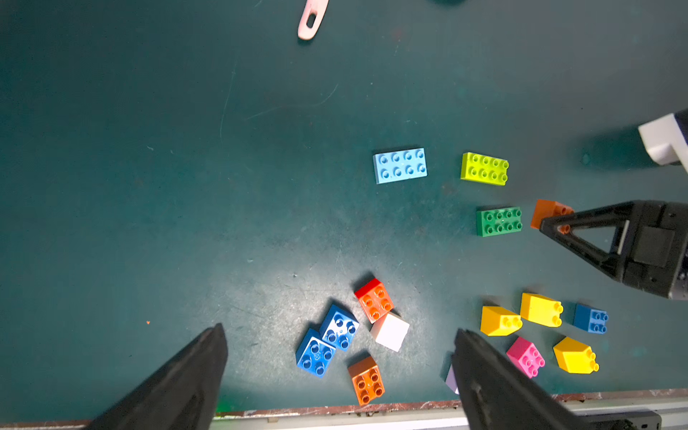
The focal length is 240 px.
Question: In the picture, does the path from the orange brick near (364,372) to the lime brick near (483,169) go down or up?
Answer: Up

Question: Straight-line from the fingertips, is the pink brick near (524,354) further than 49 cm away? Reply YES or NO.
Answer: NO

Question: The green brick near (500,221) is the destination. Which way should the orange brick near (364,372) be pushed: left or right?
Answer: Right

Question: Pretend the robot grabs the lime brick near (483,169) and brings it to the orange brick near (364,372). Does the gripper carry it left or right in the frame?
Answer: Left

